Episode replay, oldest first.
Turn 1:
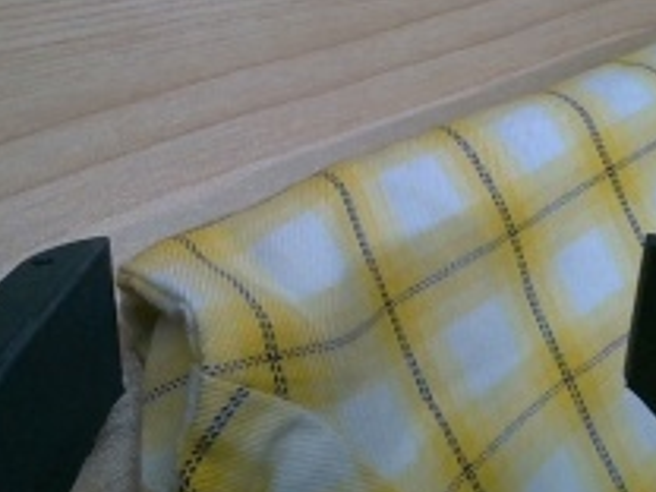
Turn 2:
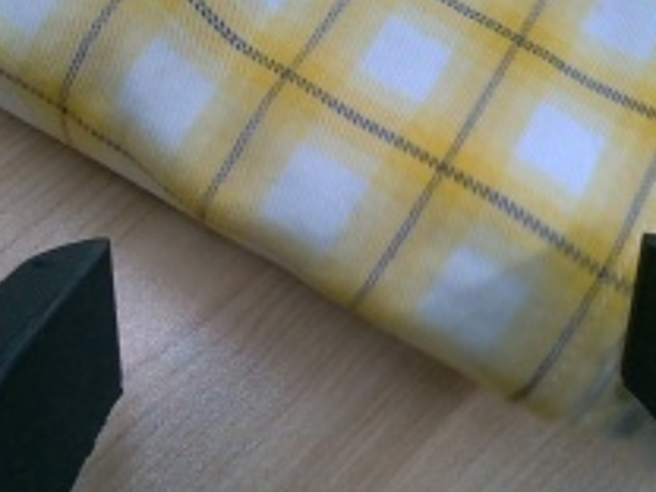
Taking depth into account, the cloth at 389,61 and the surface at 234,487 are 81 millimetres apart.
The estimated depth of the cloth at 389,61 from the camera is 123 millimetres.
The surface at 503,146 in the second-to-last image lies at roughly 135 millimetres from the camera.
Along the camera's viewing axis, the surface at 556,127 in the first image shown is 141 millimetres out.
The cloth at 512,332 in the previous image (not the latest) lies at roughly 126 millimetres from the camera.
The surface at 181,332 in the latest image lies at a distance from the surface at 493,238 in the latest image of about 60 millimetres.
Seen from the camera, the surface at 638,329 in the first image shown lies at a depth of 98 millimetres.
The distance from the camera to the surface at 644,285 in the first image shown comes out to 96 millimetres.
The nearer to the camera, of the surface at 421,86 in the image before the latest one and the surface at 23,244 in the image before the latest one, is the surface at 23,244 in the image before the latest one.
